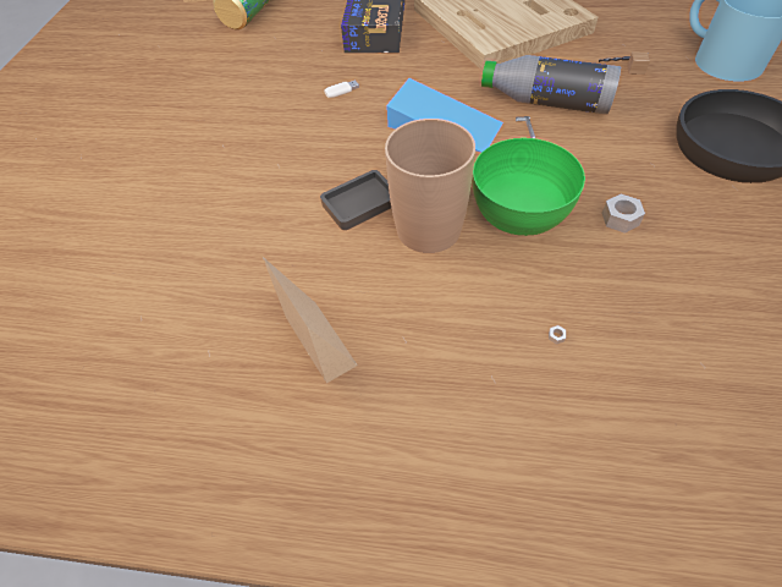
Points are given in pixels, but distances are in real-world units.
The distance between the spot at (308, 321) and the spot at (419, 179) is 147 mm.
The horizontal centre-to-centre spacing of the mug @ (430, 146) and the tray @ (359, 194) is 81 mm.
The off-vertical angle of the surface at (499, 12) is 90 degrees.
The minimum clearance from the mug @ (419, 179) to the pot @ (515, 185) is 11 mm.
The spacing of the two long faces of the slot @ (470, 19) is 16 mm.
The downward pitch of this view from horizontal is 54 degrees.
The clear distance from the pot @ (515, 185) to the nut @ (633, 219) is 29 mm.
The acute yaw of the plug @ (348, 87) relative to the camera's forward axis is 67 degrees.
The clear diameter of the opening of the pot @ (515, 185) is 103 mm.
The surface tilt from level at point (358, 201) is 0 degrees.
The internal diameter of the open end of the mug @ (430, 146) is 73 mm.
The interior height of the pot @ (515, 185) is 39 mm.
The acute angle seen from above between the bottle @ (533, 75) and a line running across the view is 18 degrees.
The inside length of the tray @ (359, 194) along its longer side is 63 mm.
